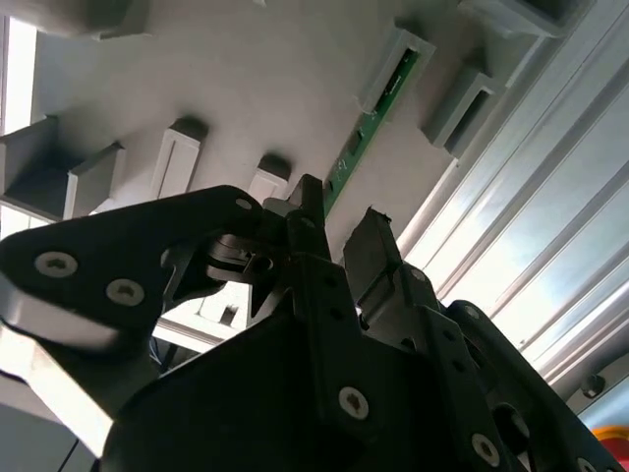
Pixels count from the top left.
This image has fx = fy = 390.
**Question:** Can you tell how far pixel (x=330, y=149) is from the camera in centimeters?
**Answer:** Roughly 20.0 cm.

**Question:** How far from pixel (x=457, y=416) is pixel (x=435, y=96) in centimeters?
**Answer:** Roughly 15.3 cm.

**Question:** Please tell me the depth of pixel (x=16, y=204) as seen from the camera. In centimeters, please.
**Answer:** Roughly 18.2 cm.

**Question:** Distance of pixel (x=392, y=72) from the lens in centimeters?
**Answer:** Roughly 15.9 cm.

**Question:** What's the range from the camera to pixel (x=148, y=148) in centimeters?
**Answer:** Roughly 20.5 cm.

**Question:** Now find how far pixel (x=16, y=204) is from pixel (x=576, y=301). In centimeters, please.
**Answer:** Roughly 32.7 cm.

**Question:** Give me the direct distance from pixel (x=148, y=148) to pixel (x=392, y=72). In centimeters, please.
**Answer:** Roughly 13.0 cm.

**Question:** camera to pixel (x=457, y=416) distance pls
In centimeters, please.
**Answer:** Roughly 7.1 cm.

